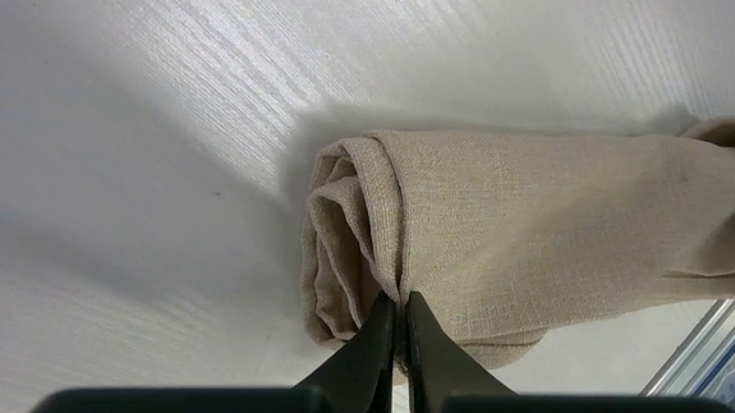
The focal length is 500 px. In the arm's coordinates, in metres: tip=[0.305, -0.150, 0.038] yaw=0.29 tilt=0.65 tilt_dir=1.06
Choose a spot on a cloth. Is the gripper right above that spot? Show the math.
Cloth: at (524, 235)
Where the gripper would land: (360, 267)
Gap right in the image: about 0.054 m
Gap up in the image: about 0.008 m
Image right, in the arm's axes = (cos(yaw), sin(yaw)) = (cos(0.29), sin(0.29)) = (0.958, 0.286)
Image up, in the arm's axes = (-sin(yaw), cos(yaw)) = (-0.286, 0.958)
Move = gap right * image right + gap up * image up = 0.054 * (0.958, 0.286) + 0.008 * (-0.286, 0.958) = (0.049, 0.023) m
New position = tip + move = (0.305, -0.150) + (0.049, 0.023) = (0.354, -0.127) m
Length of the move = sqrt(0.049^2 + 0.023^2) = 0.054 m
Lined up (within 0.02 m)? 0.054 >= 0.02, so no
